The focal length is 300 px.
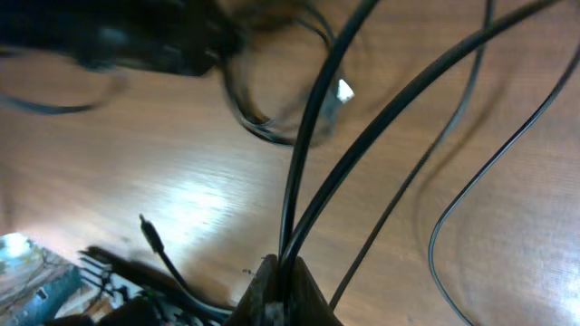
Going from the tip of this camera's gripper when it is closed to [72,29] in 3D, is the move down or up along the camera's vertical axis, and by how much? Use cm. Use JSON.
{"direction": "up", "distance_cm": 10.8}

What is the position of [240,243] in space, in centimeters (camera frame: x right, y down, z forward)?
(-5.6, 9.6, 34.9)

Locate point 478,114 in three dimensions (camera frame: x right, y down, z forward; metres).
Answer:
(0.139, -0.035, 0.212)

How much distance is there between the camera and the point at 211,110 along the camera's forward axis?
1.088 feet

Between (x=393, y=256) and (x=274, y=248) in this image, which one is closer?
(x=393, y=256)

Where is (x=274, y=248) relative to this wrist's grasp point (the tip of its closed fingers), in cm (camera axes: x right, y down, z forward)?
(-1.5, 6.1, 23.1)

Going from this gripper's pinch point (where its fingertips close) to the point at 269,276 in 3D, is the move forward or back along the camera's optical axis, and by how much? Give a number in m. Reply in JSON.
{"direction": "back", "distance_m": 0.019}

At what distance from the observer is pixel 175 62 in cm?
21.2

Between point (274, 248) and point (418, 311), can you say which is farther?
point (274, 248)

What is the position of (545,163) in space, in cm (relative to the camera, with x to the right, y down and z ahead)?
(17.6, 0.1, 19.9)

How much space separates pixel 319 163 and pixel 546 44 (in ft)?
0.595

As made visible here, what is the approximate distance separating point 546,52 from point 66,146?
631 mm

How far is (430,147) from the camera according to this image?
23.1 centimetres

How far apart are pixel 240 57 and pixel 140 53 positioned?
0.389ft

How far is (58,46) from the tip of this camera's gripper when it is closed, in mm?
173

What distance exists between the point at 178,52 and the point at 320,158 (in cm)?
14.9

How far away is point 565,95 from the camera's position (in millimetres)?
188

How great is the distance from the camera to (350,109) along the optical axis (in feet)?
0.840

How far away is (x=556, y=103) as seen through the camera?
0.190 metres

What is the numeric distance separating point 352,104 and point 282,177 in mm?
103

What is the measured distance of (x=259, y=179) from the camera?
12.50 inches

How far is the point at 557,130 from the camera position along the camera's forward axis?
0.632ft

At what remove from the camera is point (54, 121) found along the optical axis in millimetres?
506

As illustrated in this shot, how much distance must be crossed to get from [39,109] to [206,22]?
19.44 inches

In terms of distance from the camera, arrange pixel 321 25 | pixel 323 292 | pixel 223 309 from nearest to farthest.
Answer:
1. pixel 321 25
2. pixel 323 292
3. pixel 223 309

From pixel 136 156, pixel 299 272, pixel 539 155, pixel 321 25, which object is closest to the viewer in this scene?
pixel 299 272

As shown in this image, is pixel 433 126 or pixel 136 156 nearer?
pixel 433 126
